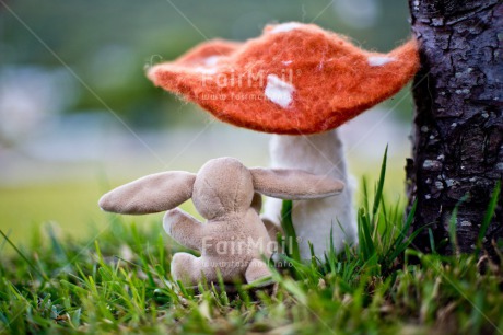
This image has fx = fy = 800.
Tell me how far into the scene the white mushroom stem at (317, 209) sits, measured from the camera. Answer: 0.621 m
Where along the depth axis is the mushroom at (294, 105), counting from the camera? Answer: 0.560 m
Distance, the plush bunny at (220, 210) to the white mushroom stem at (317, 209)? Answer: 0.096 m
Tell me how far into the scene the plush bunny at (220, 210) sits, measured from the camera. Answer: 0.560 m
In this picture, how far from the camera is the spot at (330, 96)? Answer: 0.562 m
How far is the spot at (424, 180) from me, looking through this camera? Answer: 0.594 m
The spot at (502, 217): less than 0.9 m from camera? Yes or no? Answer: yes
